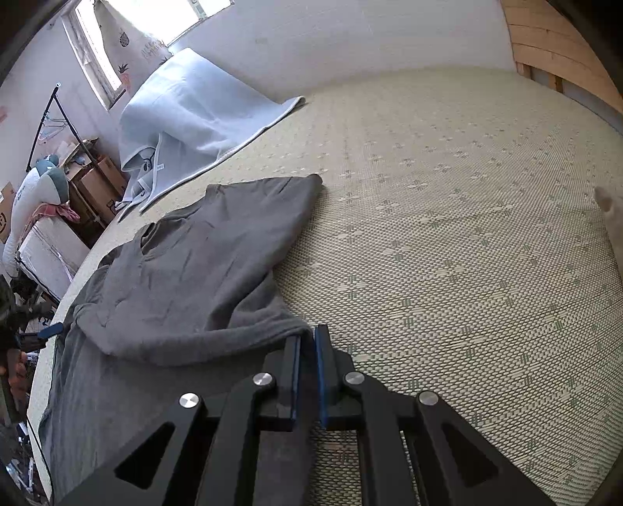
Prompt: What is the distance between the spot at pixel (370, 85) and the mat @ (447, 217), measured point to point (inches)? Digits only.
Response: 23.7

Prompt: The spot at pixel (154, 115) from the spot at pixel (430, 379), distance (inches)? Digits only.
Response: 33.2

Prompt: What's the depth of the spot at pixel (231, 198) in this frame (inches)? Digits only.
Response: 10.3

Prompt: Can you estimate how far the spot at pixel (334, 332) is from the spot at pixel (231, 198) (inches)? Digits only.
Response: 8.2

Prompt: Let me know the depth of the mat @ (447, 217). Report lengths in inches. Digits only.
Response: 5.6

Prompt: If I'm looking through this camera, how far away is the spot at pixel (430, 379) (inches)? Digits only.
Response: 3.5

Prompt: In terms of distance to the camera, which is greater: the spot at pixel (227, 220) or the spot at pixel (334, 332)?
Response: spot at pixel (227, 220)

